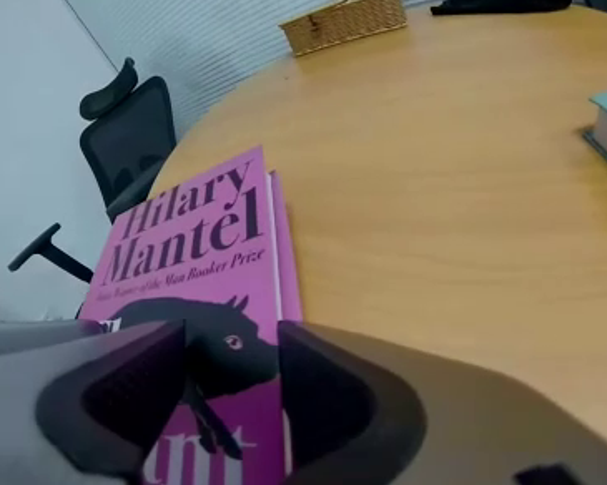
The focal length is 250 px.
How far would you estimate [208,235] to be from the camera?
0.410 feet

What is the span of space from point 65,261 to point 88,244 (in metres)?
0.371

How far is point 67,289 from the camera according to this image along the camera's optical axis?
2.971ft

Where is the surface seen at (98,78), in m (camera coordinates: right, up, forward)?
(-0.915, 0.745, 0.746)

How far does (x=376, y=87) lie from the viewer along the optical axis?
0.994ft

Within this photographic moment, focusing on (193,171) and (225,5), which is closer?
(193,171)

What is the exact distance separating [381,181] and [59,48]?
1384 millimetres

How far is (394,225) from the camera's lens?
17.4cm

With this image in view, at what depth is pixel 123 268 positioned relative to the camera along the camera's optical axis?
0.129 meters

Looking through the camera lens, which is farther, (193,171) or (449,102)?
(193,171)

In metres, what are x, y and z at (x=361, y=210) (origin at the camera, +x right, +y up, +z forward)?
(0.044, 0.023, 0.191)

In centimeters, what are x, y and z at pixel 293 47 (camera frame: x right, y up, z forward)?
(0.0, 50.3, 54.2)

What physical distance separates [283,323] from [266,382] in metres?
0.026

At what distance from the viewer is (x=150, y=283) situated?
12.2cm

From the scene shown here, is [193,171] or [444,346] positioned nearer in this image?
[444,346]

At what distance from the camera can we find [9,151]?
1.749ft

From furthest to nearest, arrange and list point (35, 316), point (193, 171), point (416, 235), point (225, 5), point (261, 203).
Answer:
1. point (35, 316)
2. point (225, 5)
3. point (193, 171)
4. point (416, 235)
5. point (261, 203)

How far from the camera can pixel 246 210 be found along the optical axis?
0.126 metres

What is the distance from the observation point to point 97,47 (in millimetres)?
678

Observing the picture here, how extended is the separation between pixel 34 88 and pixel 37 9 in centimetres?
39.7

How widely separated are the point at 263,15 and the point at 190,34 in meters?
0.302

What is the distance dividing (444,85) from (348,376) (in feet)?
1.047

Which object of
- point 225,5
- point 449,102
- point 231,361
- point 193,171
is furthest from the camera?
point 225,5
